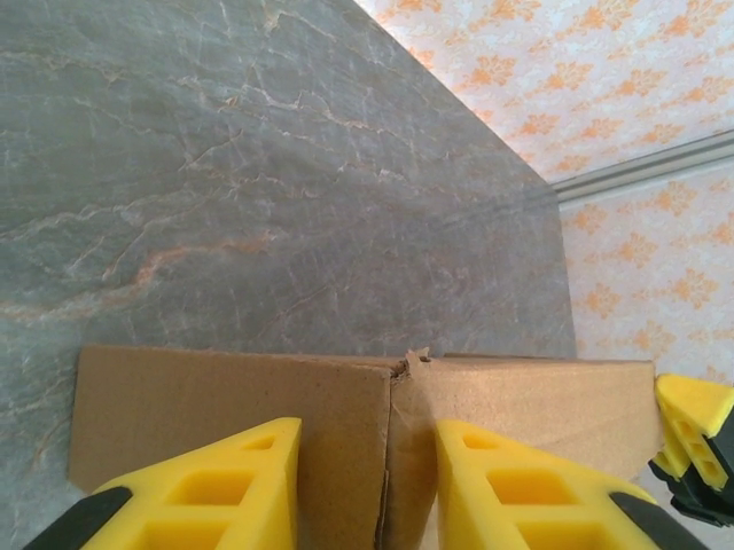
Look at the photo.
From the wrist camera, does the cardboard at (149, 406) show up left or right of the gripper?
left
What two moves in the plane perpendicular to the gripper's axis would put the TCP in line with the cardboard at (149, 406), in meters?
left by 0.068, down by 0.026
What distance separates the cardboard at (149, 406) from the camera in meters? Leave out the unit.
0.141
